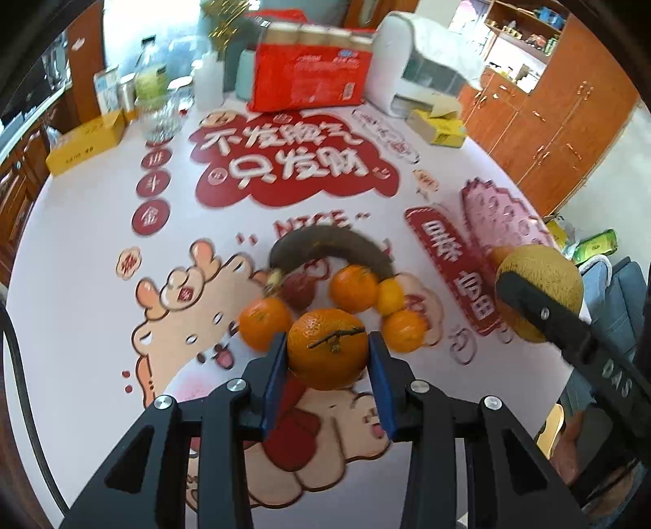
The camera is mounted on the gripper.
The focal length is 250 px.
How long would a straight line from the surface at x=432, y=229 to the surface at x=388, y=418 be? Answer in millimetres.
Estimated: 324 mm.
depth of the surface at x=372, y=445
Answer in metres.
Roughly 0.186 m from the viewpoint.
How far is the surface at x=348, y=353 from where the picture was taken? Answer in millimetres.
Roughly 99 mm from the viewpoint.
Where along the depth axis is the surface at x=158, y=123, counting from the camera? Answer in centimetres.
Roughly 31.2 cm from the viewpoint.
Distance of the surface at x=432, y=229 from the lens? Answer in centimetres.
The camera is 33.8 cm from the surface at x=432, y=229.
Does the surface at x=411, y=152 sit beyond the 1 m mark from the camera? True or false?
False
